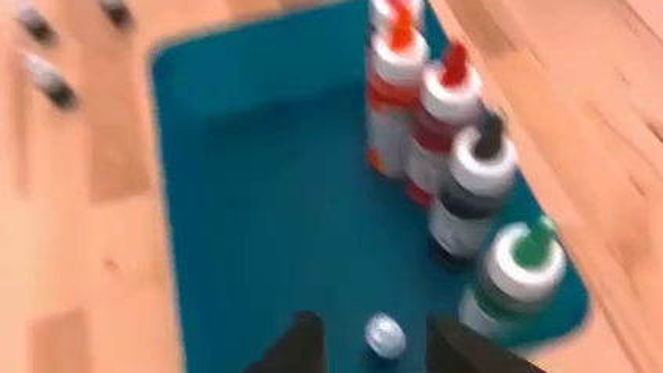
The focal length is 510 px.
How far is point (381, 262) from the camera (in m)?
0.32
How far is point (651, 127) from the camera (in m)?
0.35
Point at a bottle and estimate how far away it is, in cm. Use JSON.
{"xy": [449, 113], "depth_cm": 25.5}
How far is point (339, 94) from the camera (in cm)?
38.6
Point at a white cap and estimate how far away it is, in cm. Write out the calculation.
Position in the image: (485, 176)
Edges: (452, 156), (514, 168)
Span in pixels = sqrt((514 - 452)^2 + (168 - 156)^2) = 63 px
Real span: about 2.8 cm
Distance from the camera = focal length * real span / span in pixels = 510 * 2.8 / 63 = 22.7 cm
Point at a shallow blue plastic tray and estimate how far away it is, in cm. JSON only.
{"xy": [300, 232], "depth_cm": 33.6}
